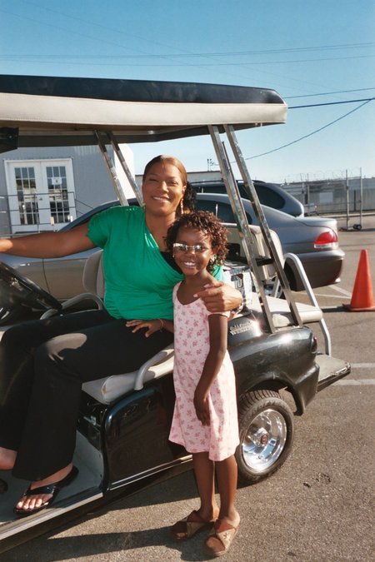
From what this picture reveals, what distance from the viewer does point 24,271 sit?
6203 millimetres

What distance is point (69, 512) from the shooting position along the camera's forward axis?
6.84 ft

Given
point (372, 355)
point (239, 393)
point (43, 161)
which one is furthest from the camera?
point (43, 161)

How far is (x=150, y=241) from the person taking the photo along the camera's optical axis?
8.00ft

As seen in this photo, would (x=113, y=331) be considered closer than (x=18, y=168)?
Yes

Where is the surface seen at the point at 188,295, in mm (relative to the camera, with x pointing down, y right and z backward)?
(68, 6, -2180)

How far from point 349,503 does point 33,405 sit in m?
1.70

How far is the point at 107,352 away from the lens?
2.28 meters

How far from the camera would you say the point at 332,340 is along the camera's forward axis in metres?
5.19

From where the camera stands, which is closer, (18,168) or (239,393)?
(239,393)

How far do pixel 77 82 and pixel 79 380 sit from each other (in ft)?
4.20

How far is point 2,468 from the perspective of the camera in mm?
2254

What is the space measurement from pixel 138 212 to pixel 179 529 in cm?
160

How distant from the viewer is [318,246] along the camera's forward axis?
21.0 ft

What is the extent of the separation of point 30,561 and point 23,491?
328 millimetres

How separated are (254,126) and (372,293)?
4795mm

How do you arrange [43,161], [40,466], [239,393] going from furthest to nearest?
[43,161] > [239,393] > [40,466]

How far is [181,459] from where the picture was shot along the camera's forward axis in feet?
7.98

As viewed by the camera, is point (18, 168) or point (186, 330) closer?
point (186, 330)

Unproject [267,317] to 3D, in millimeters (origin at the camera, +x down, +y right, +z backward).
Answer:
(208, 456, -2748)

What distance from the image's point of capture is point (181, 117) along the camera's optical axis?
88.5 inches

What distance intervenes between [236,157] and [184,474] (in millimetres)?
1882

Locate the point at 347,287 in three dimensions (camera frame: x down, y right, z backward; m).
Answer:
(0.11, 2.68, -8.12)
